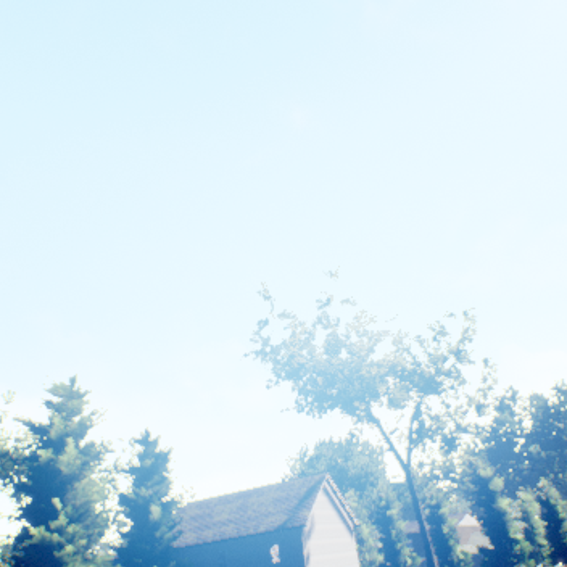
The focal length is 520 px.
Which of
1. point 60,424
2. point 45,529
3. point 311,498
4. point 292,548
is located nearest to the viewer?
point 45,529

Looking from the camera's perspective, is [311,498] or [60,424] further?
[311,498]

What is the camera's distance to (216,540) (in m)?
40.9

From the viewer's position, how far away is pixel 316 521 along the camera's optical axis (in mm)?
40352

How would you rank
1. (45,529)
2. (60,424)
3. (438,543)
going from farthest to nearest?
(438,543)
(60,424)
(45,529)

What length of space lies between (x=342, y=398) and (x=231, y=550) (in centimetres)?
1619

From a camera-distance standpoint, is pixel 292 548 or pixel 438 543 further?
pixel 438 543

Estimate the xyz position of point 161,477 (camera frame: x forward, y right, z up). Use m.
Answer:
(29.83, -7.20, -11.73)

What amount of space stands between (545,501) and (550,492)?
59.3 inches

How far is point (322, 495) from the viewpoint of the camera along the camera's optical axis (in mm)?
42911

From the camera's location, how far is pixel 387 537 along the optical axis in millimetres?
51432

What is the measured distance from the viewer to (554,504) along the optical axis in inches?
1807

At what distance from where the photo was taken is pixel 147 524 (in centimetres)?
2993

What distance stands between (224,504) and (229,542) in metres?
5.75

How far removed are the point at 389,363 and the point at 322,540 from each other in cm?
1671

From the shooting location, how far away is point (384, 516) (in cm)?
5309

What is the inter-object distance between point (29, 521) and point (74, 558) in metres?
3.03

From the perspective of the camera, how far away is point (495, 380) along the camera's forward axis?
38.5 metres

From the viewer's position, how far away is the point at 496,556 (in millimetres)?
45861

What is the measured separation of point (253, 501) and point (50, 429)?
2417cm

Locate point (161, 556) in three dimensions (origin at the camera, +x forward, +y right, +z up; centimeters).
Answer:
(2877, -708, -1612)

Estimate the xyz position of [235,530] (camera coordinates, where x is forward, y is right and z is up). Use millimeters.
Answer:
(40869, -3885, -20735)
